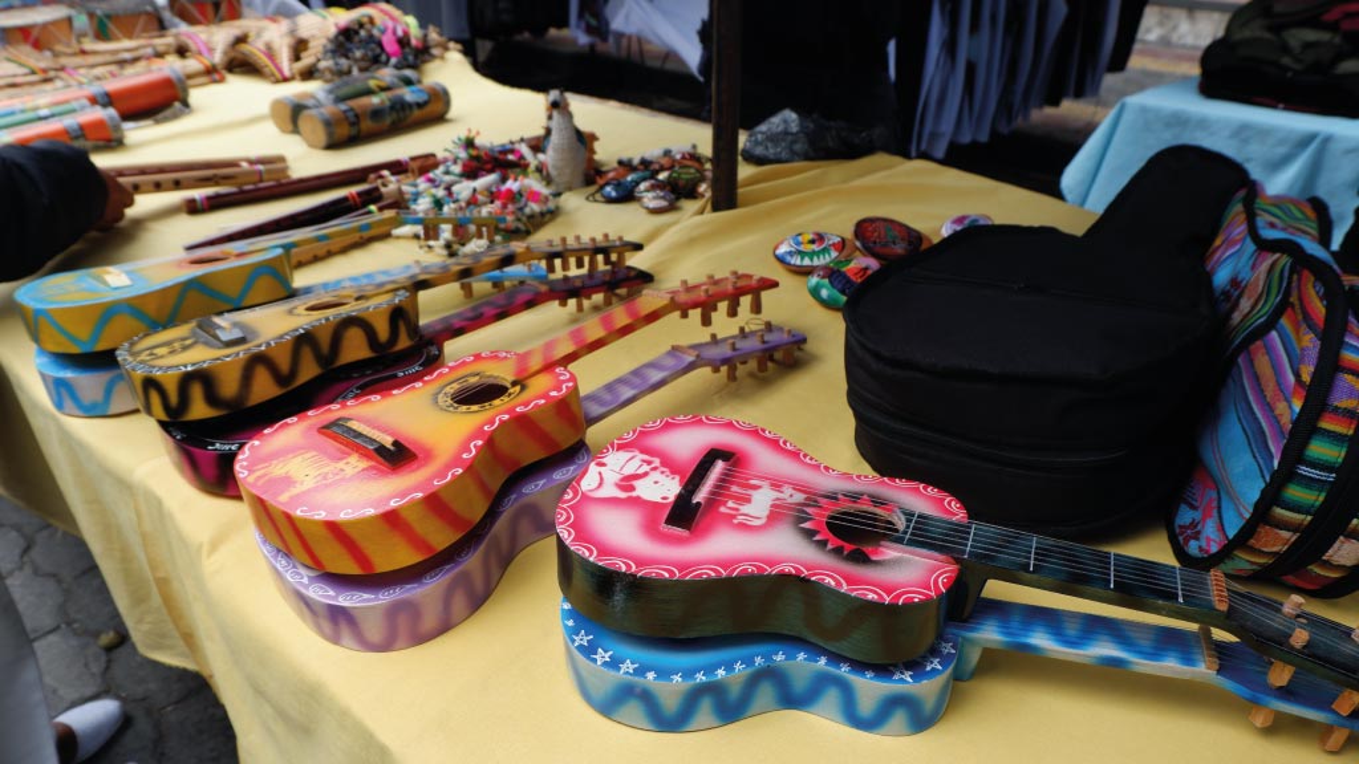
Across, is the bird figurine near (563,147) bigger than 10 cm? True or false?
False.
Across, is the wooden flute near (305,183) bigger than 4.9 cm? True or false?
False.
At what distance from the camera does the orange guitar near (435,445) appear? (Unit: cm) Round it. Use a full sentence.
Looking through the camera, the orange guitar near (435,445) is about 73 cm away.
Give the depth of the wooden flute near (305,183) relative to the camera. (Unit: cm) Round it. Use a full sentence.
The distance from the camera to the wooden flute near (305,183) is 148 cm.
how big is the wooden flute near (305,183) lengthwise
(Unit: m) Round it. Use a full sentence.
Measured along its longest side, the wooden flute near (305,183) is about 0.39 m.
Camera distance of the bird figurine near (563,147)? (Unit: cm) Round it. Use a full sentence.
The camera sees the bird figurine near (563,147) at a depth of 147 cm.
